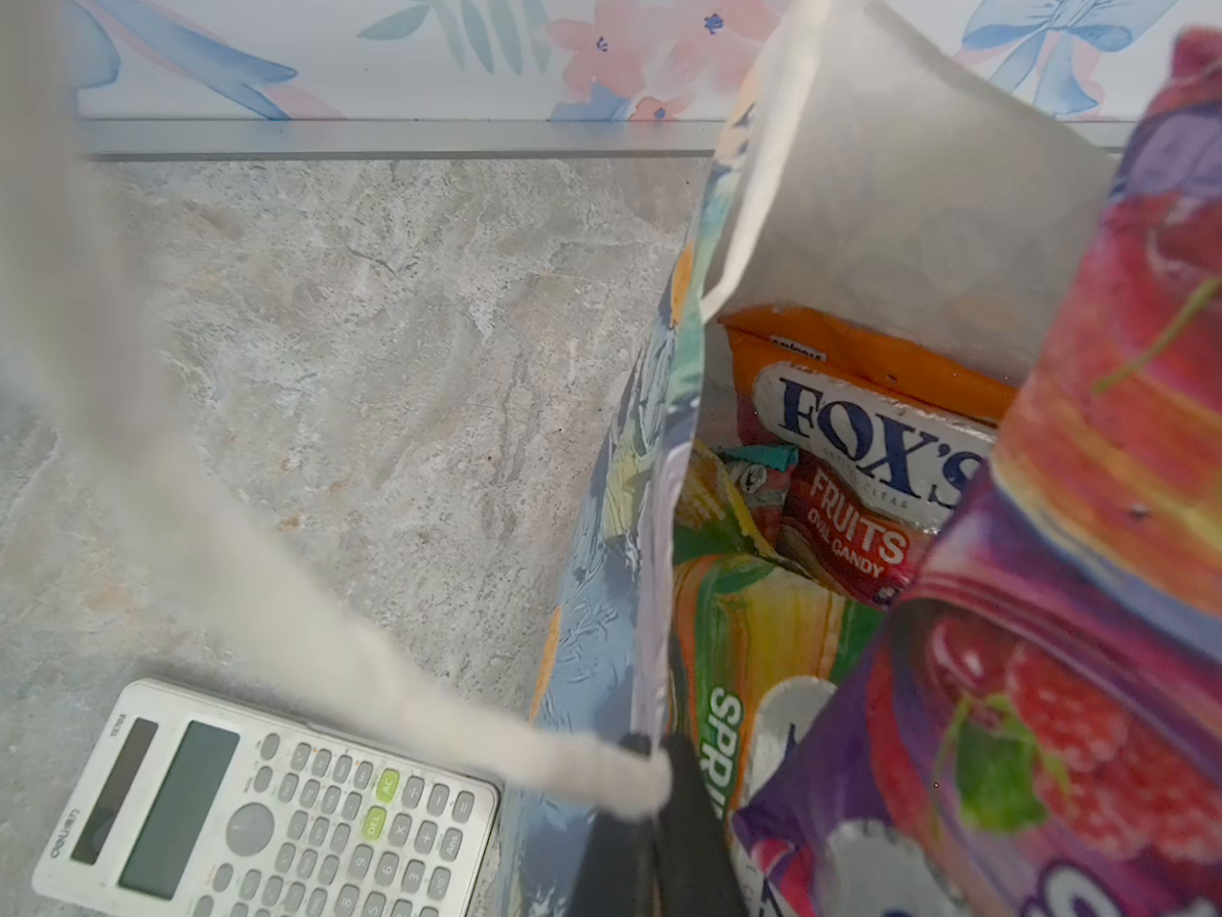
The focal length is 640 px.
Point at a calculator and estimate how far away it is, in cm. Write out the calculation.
Position in the image: (247, 832)
Edges: (78, 781), (472, 894)
Size in pixels = √((472 − 78)² + (894 − 781)²) = 410 px
True size ≈ 16.8 cm
Distance from the camera = focal length × true size / size in pixels = 640 × 16.8 / 410 = 26.2 cm
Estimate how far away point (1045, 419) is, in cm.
8.4
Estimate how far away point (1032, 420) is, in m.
0.09
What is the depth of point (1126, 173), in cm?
8.4
